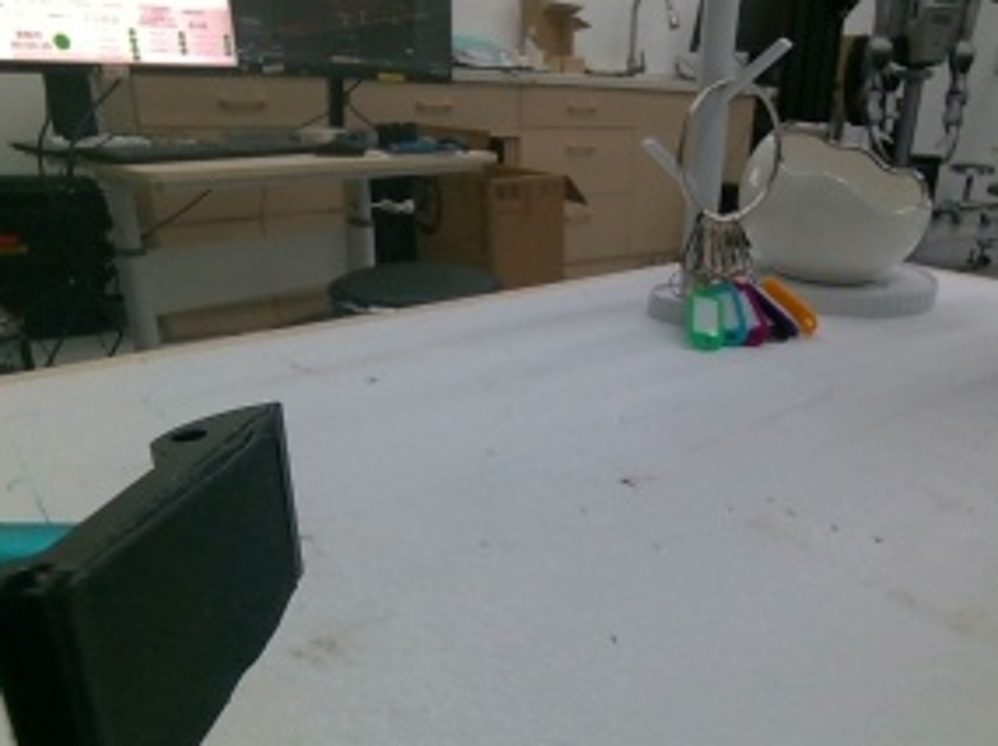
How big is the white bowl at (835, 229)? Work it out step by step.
True size ≈ 12.7 cm
Edge pixels: (742, 177), (909, 251)
Apparent size = √((909 - 742)² + (251 - 177)²) = 183 px
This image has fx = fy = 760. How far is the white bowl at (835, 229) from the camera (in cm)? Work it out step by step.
Distance from the camera = focal length × true size / apparent size = 760 × 12.7 / 183 = 52.7 cm
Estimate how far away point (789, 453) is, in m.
0.32
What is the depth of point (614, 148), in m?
3.08
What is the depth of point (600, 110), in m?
2.98
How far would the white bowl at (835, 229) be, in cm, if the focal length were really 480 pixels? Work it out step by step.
Distance from the camera = focal length × true size / apparent size = 480 × 12.7 / 183 = 33.3 cm
